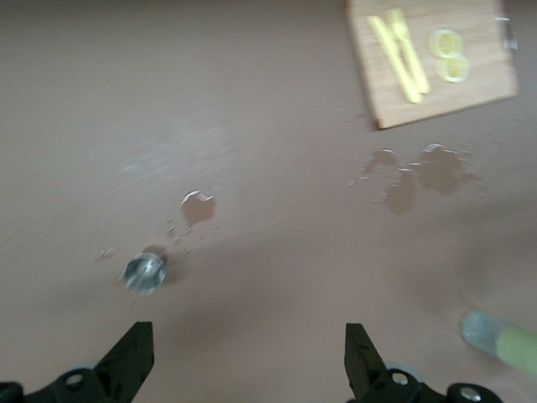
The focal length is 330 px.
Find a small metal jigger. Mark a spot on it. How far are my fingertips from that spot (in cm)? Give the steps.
Where the fingertips would meet: pixel (250, 328), depth ≈ 16.4 cm
Small metal jigger: pixel (144, 273), depth ≈ 50.6 cm
Forward = object depth - fingertip depth = 50.6 - 16.4 = 34.2 cm
Right of the fingertips ≈ -18.7 cm
Down from the fingertips ≈ 4.4 cm
Total distance = sqrt(forward^2 + right^2 + down^2) = sqrt(34.2^2 + (-18.7)^2 + 4.4^2) = 39.2 cm
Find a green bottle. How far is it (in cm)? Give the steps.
Location: (508, 341)
Edges: (495, 356), (511, 322)
Span in the image = sqrt((511 - 495)^2 + (356 - 322)^2) = 38 px
Real span ≈ 7.0 cm
Depth = focal length * real span / span in the image = 330 * 7.0 / 38 = 60.8 cm
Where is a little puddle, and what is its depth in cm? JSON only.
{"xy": [199, 206], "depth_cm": 53.0}
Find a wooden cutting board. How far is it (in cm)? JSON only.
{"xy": [436, 92], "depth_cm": 61.1}
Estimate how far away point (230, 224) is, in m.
0.543
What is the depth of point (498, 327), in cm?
60.7
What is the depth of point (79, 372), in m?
0.106
